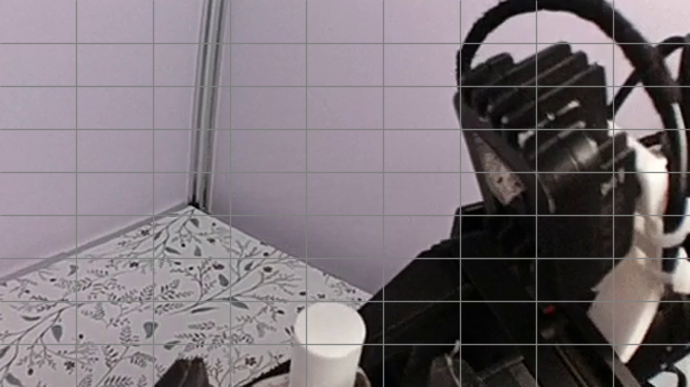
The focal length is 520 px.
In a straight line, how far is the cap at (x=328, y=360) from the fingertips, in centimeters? 1.0
